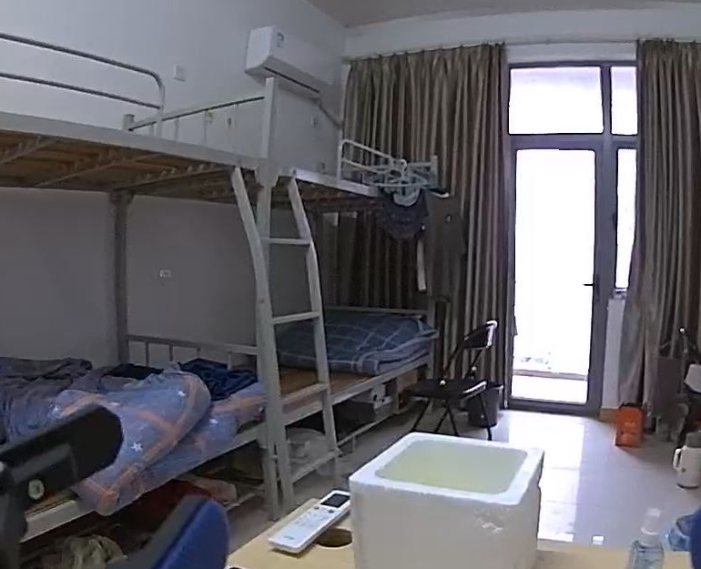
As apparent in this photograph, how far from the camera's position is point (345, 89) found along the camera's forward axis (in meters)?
4.473

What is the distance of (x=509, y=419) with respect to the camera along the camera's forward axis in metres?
3.697

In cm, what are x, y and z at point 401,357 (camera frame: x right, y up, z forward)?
(32.9, -46.8, 357.2)

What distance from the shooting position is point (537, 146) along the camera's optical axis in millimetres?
3902

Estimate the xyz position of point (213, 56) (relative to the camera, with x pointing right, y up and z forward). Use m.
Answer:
(-0.897, 1.413, 3.220)

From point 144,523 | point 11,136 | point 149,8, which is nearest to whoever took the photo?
point 11,136

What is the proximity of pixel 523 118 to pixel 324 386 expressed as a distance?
8.962 feet

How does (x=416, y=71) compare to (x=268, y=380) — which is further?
(x=416, y=71)

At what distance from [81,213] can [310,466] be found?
1.627 meters

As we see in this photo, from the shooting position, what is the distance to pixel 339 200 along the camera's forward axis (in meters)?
3.414

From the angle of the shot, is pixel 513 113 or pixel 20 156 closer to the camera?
pixel 20 156

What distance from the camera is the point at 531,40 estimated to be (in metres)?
3.776

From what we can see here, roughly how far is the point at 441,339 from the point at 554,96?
6.683ft

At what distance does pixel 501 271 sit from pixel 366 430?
150.9 cm

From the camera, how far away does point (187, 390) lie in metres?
1.796

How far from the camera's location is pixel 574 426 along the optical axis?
11.294 ft

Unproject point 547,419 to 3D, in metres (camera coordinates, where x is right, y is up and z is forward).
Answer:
(1.372, -0.944, 3.666)

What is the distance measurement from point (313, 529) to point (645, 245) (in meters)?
3.389

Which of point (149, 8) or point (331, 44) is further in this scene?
point (331, 44)

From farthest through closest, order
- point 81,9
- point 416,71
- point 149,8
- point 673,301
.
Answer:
1. point 416,71
2. point 673,301
3. point 149,8
4. point 81,9

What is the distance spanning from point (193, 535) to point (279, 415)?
1.987m

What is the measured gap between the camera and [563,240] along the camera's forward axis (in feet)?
12.575

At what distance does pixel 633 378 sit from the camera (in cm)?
336.1
